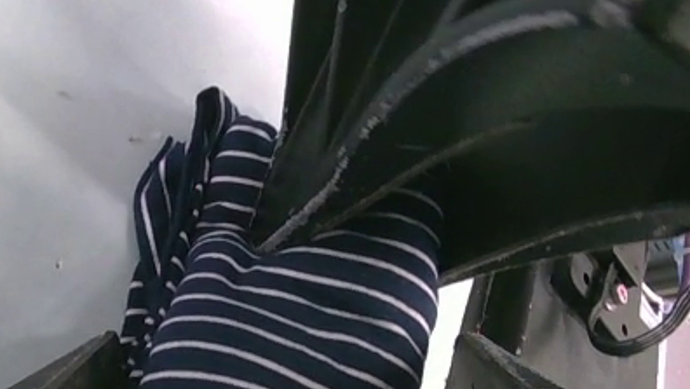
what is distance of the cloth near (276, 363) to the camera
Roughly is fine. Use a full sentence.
Measured from the camera, the cloth is 132 millimetres away.
